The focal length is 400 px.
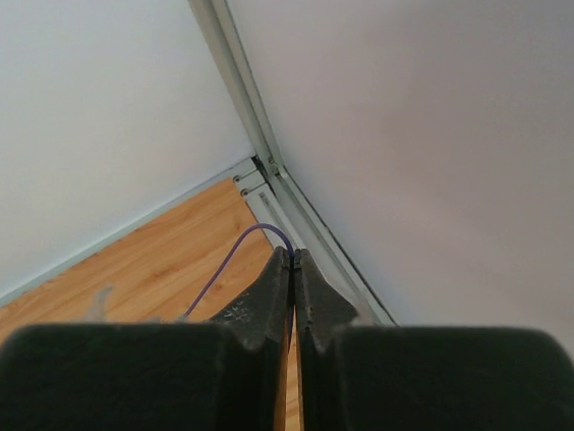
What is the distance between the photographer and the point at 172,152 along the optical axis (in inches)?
21.62

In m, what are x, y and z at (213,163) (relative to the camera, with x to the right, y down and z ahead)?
(-0.112, -0.079, 0.601)

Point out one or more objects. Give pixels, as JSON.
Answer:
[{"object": "purple strand", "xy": [222, 266]}]

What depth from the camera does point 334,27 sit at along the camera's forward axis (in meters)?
0.22

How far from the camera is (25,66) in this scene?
0.39 metres

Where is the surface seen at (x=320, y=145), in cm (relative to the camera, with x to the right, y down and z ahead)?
(3.2, -6.8, 38.0)

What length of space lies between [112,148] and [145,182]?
0.08m

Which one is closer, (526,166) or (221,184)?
(526,166)

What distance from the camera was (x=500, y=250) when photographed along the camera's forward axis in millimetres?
192

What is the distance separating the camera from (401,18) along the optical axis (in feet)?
0.53

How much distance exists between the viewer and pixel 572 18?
0.324 feet

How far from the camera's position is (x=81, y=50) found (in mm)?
399

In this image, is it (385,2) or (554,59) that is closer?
(554,59)

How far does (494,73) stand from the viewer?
0.434ft

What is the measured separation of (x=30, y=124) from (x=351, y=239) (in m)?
0.38

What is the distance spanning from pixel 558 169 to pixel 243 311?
115 mm

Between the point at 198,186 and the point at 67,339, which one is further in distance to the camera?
the point at 198,186

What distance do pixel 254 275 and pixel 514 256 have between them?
36.1cm
